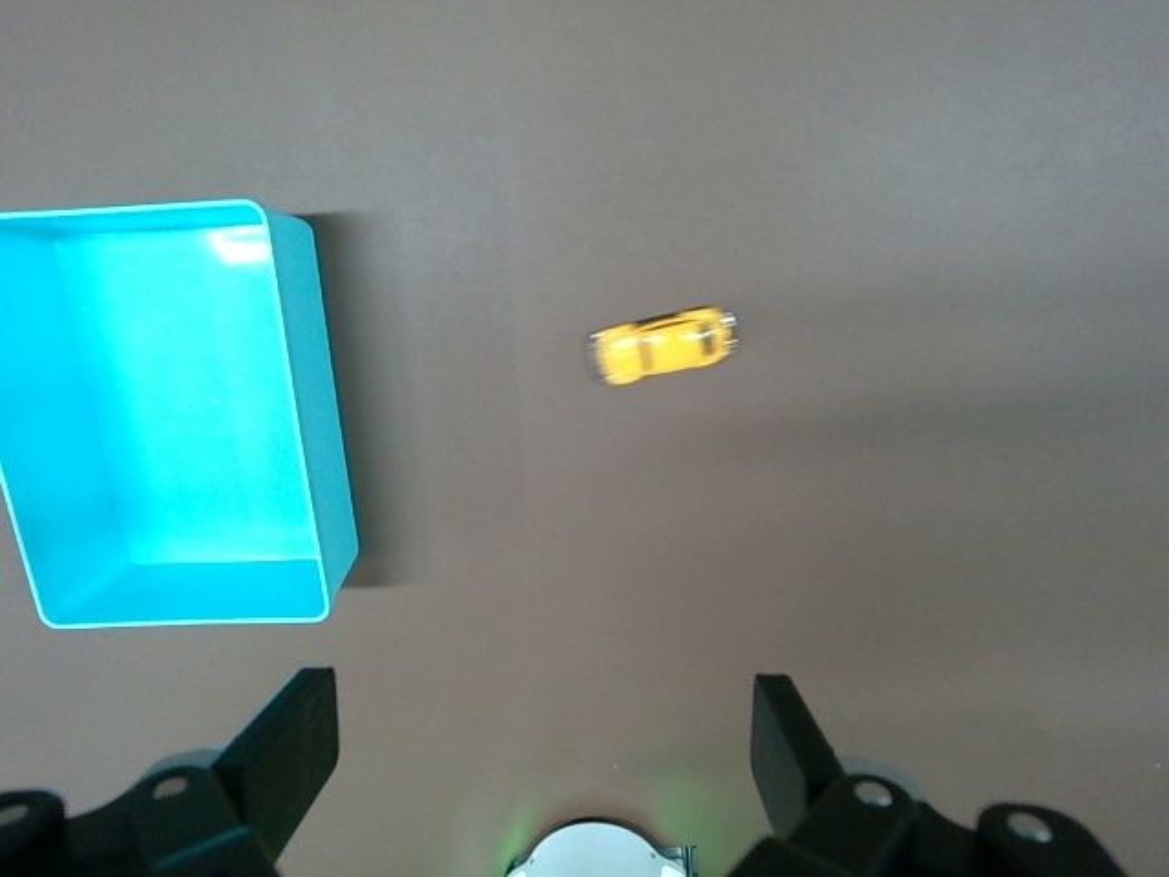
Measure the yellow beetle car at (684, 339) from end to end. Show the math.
Physical size ≈ 12.4 cm
Edges: (593, 361), (737, 328)
Size in pixels = √((737 - 593)² + (361 - 328)²) = 148 px
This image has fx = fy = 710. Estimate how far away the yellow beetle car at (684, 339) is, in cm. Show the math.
Distance = focal length × physical size / size in pixels = 710 × 12.4 / 148 = 59.5 cm
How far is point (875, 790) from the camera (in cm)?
10.4
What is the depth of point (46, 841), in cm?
9.8
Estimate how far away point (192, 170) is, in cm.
57.0
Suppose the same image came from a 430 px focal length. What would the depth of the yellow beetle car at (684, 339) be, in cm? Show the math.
Distance = focal length × physical size / size in pixels = 430 × 12.4 / 148 = 36.0 cm
